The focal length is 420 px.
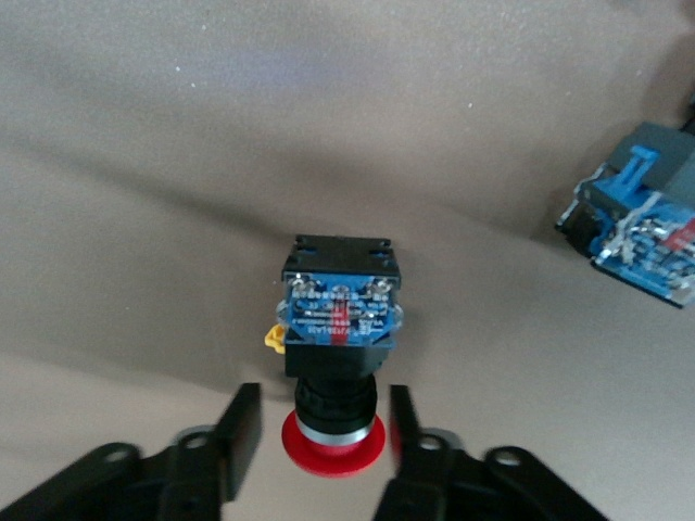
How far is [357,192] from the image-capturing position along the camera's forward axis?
0.133 metres

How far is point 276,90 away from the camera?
12.0 centimetres

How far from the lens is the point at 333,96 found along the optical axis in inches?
4.74

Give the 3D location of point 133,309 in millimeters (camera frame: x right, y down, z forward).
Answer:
(-80, 16, 153)

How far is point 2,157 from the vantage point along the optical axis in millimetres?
129

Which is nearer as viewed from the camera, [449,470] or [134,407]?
[449,470]

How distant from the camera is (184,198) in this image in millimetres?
134

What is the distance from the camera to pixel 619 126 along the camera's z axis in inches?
4.88

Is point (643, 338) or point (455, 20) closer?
point (455, 20)

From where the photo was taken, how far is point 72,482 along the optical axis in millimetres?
97

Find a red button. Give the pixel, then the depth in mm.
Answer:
[335, 347], 124 mm

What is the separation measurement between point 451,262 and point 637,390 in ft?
0.329

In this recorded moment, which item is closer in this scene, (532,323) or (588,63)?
(588,63)

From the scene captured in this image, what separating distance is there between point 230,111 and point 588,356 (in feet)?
0.508

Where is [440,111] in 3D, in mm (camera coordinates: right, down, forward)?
(26, -45, 122)

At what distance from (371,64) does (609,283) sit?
0.110 meters

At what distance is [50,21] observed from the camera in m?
0.113

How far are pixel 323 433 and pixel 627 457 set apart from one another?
0.144 metres
